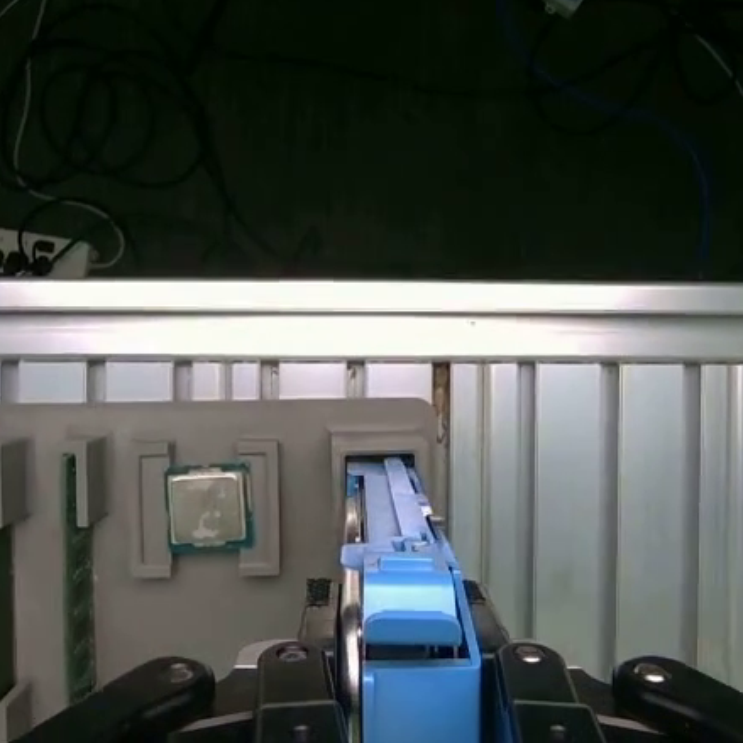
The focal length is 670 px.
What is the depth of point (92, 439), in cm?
28.4
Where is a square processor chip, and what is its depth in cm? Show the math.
Location: (207, 506)
Endpoints: (166, 510), (250, 505)
Size in pixels = √((250 - 166)² + (510 - 505)²) = 84 px
Real size ≈ 3.7 cm
Depth = focal length × real size / size in pixels = 670 × 3.7 / 84 = 29.5 cm
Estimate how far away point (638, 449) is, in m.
0.315
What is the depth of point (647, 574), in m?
0.315
